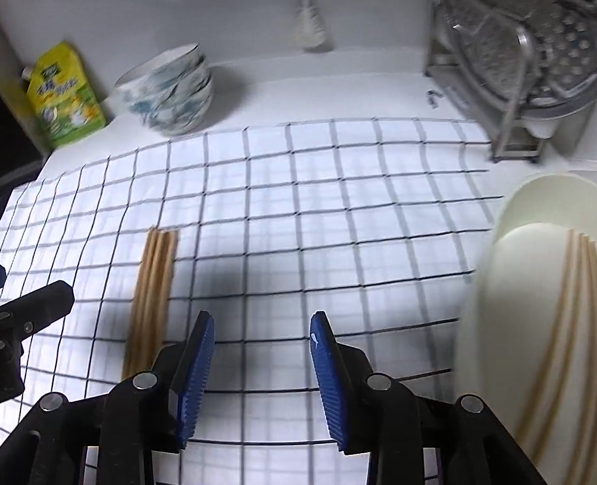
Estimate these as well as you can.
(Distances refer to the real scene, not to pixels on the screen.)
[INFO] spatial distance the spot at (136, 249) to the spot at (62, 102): 13.5 inches
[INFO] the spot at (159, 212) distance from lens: 12.0 inches
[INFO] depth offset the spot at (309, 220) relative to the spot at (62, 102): -3.6 inches
